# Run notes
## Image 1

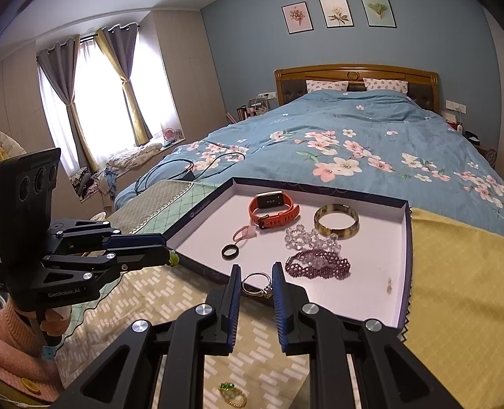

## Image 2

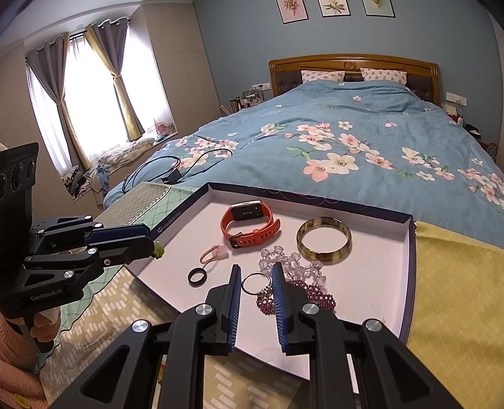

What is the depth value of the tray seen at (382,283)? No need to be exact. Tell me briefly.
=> About 159 millimetres from the camera.
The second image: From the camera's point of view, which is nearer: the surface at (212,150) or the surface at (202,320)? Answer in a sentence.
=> I'd say the surface at (202,320).
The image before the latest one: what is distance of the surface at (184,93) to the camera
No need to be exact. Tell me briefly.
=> Somewhere near 2244 millimetres.
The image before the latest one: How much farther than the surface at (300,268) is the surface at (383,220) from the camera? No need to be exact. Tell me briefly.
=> Just about 33 millimetres.
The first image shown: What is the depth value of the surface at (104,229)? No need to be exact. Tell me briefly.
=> About 165 millimetres from the camera.
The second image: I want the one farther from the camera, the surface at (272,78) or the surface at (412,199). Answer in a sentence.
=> The surface at (272,78) is the farther one.
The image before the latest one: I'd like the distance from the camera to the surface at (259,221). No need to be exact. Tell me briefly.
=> About 278 millimetres.
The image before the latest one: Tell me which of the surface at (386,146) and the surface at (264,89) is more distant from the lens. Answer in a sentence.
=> I'd go with the surface at (264,89).
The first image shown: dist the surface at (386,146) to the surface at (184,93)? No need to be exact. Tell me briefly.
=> About 2378 millimetres, straight-line.
